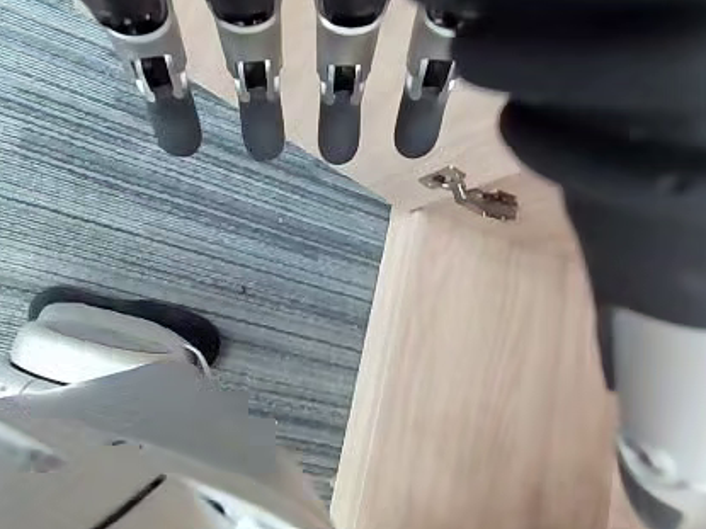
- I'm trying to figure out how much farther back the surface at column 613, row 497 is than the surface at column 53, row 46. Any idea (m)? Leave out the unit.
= 0.169
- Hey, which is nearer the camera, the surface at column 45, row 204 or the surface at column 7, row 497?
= surface at column 7, row 497
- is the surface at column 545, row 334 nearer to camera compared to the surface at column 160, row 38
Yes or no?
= no
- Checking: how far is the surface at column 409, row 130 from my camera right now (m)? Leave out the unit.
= 0.147
